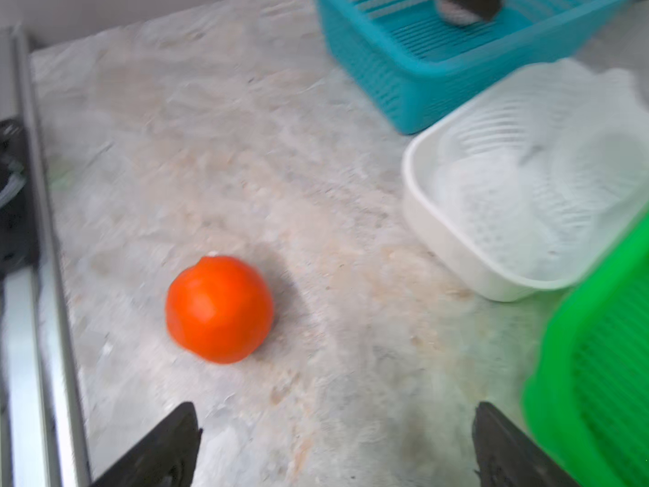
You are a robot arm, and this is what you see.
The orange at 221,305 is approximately 78 millimetres in width.
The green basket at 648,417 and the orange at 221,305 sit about 335 millimetres from each other.
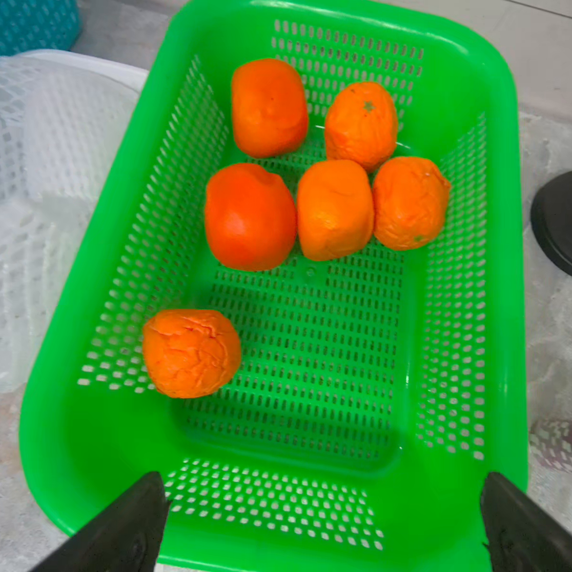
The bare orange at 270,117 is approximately 64 millimetres in width.
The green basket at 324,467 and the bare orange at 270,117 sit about 269 millimetres from each other.
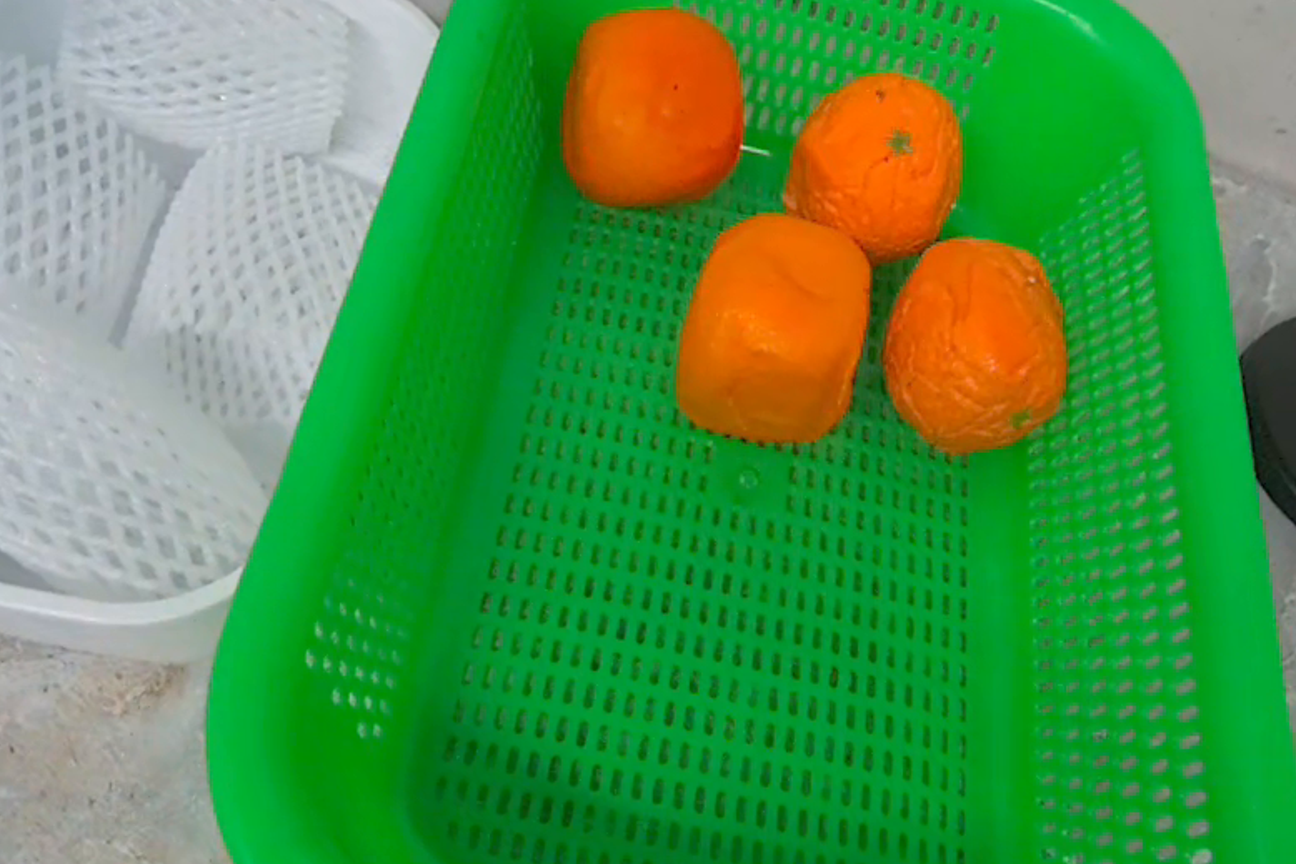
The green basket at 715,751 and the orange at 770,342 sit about 126 millimetres from each other.
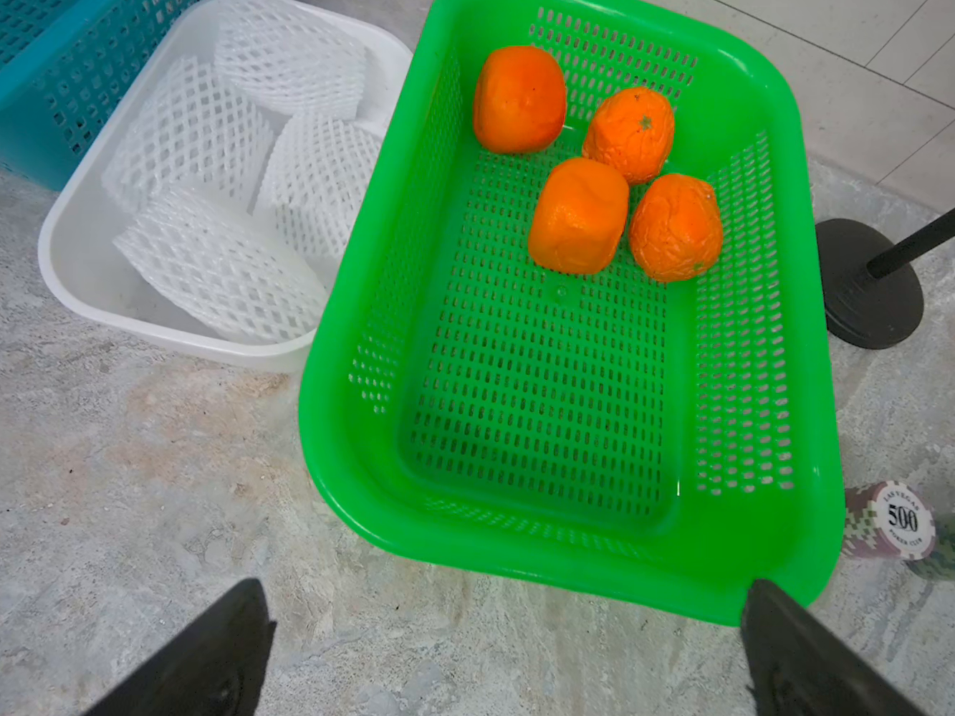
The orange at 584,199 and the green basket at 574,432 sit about 147 millimetres from each other.
